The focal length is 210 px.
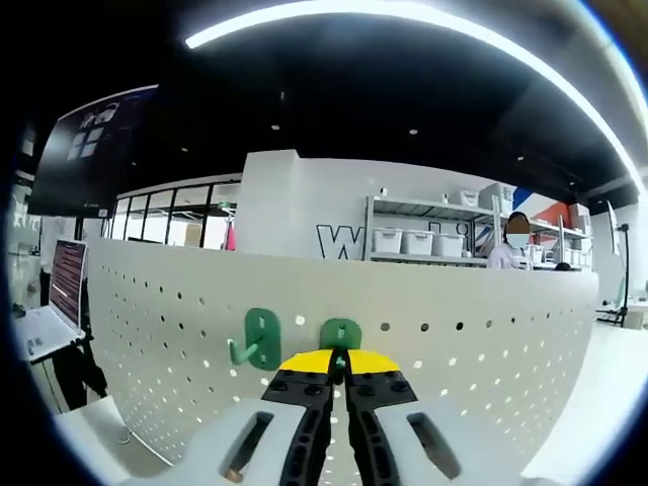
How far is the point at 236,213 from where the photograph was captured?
8.415 feet

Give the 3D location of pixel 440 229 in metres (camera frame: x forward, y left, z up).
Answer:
(2.631, -1.401, 0.263)

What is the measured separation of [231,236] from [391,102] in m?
2.37

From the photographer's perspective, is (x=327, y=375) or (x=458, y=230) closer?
(x=327, y=375)

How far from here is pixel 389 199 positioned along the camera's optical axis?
2117 mm

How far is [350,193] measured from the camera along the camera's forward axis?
2708 millimetres

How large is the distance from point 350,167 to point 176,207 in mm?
3531

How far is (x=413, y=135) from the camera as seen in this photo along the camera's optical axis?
7.236 feet

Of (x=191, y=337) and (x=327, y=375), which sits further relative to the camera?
(x=191, y=337)

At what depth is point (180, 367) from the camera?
12.7cm

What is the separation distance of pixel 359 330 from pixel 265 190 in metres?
2.75

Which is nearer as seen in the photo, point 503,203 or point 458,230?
point 503,203

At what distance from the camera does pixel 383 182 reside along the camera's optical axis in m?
2.71

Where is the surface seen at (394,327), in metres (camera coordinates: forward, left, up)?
(0.119, -0.035, -0.047)

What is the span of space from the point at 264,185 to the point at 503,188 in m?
3.17

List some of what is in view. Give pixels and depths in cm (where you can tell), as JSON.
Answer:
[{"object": "person", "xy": [504, 255]}, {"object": "green hook", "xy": [340, 334], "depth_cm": 11.9}, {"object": "laptop", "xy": [61, 284]}, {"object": "board", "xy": [486, 344], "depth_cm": 11.3}]

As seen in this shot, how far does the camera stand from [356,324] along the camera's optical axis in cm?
12.0

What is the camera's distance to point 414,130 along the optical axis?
212.3 centimetres
